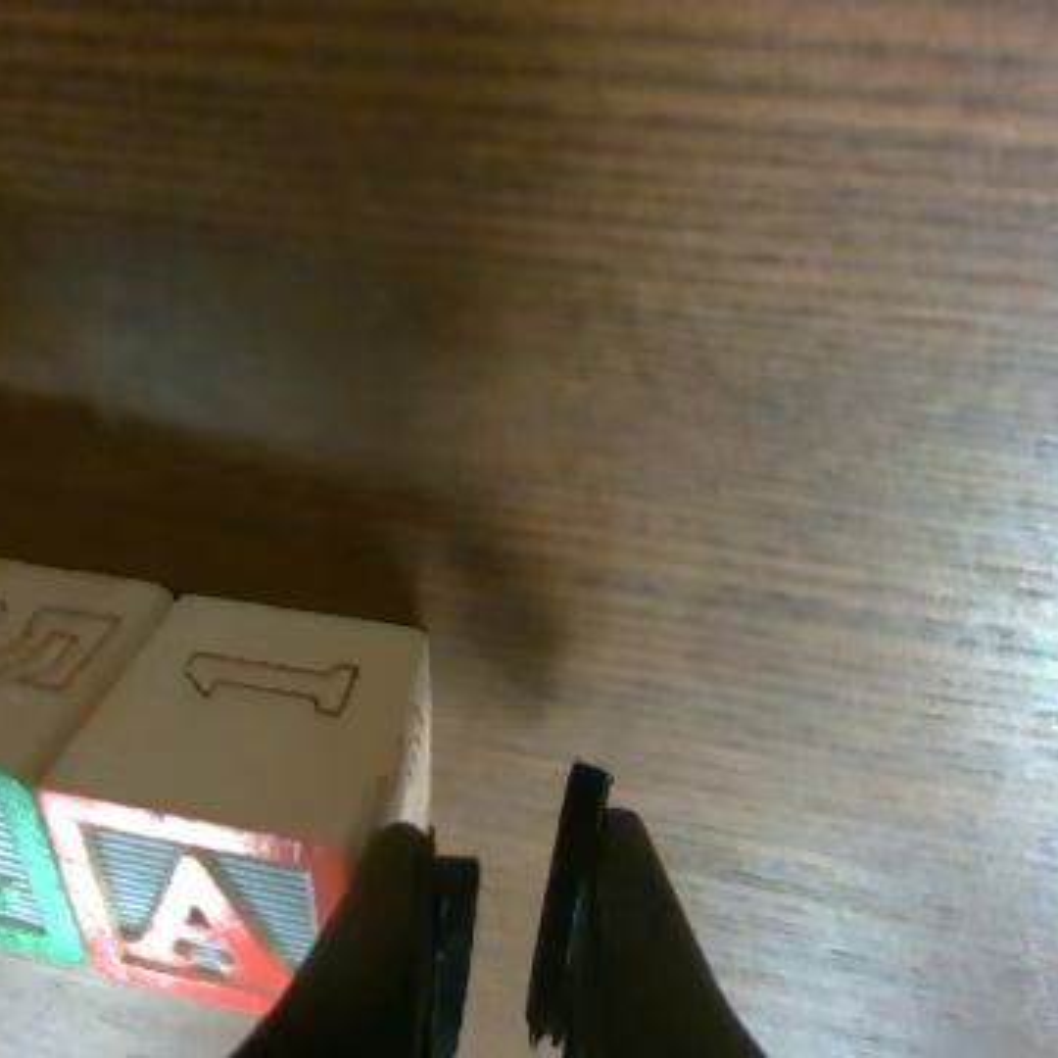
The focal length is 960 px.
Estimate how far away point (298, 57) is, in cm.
7.8
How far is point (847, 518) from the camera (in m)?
0.088
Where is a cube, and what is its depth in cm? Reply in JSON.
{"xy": [242, 762], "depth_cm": 8.9}
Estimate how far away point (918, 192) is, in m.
0.073
